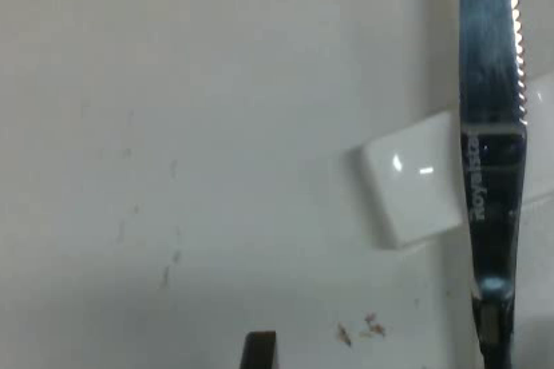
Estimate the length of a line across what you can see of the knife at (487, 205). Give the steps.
Real size ≈ 1.4 cm
Edge pixels: (466, 206), (521, 204)
Size in the image = √((521 − 466)² + (206 − 204)²) = 55 px
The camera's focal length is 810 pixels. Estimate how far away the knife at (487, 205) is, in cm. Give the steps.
Distance from the camera = focal length × real size / size in the image = 810 × 1.4 / 55 = 20.6 cm
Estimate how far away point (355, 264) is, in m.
0.235
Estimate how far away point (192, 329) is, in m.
0.241
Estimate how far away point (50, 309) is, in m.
0.246
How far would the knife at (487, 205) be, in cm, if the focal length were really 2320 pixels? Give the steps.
Distance from the camera = focal length × real size / size in the image = 2320 × 1.4 / 55 = 59.1 cm
